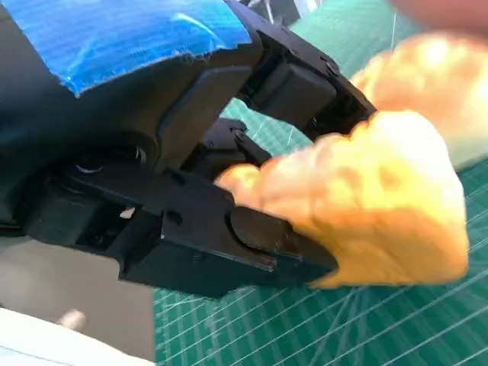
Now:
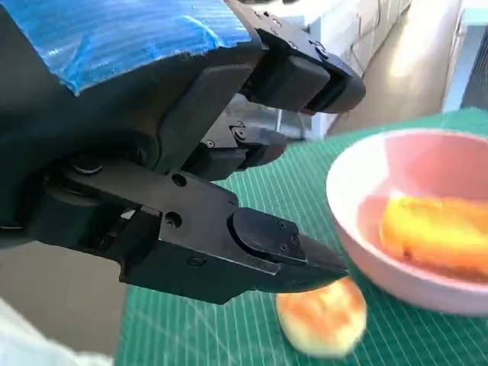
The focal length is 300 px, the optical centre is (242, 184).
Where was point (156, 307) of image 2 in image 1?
hidden
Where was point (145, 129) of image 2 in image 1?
on the gripper
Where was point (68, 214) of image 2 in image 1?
on the gripper
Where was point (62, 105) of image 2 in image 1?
on the gripper
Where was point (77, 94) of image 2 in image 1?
on the gripper
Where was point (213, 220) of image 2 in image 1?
on the gripper
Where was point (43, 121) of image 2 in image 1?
on the gripper
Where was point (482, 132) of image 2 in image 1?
out of view
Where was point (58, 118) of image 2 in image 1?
on the gripper
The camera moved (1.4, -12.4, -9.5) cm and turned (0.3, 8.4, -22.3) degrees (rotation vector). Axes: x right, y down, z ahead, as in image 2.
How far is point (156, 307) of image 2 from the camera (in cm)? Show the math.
Same point in image 1: hidden, so can't triangulate
Depth by eye ≈ 31.6 cm
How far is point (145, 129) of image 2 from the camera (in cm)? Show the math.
Same point in image 1: it moves with the camera, so can't triangulate
Depth by eye ≈ 6.6 cm
